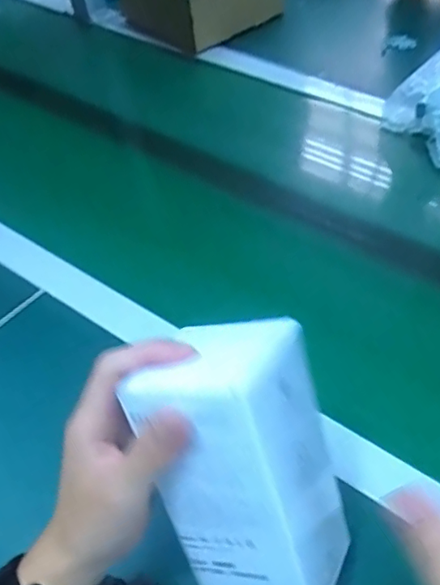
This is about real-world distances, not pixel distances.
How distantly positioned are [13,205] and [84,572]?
898mm

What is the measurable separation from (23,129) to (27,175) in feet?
0.24

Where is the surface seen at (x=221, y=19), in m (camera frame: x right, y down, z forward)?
(0.007, -0.393, 0.908)

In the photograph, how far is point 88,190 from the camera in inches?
40.16

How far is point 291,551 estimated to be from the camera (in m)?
0.27

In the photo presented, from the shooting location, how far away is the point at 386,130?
71.0 cm

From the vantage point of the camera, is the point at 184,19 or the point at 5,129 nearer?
the point at 184,19

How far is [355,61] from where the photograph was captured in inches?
39.36

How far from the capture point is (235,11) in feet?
3.00

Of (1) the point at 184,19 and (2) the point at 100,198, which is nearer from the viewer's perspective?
(1) the point at 184,19

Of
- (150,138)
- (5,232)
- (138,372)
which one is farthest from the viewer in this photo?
(150,138)

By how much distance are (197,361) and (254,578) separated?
0.417 feet

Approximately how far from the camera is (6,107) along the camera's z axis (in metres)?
1.00

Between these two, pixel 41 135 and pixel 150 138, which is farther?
pixel 41 135

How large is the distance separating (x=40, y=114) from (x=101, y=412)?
2.674ft

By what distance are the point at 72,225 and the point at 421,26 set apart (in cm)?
69.2

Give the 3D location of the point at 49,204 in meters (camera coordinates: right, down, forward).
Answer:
(-0.303, -0.147, 1.069)

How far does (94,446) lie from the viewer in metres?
0.28

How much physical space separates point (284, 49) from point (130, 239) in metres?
0.41

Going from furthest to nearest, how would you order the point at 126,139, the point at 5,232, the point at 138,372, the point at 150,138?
the point at 126,139 → the point at 150,138 → the point at 5,232 → the point at 138,372

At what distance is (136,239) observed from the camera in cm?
104.3

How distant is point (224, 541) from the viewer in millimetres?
282

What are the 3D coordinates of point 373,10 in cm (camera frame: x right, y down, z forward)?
(26.1, -45.9, 100.3)
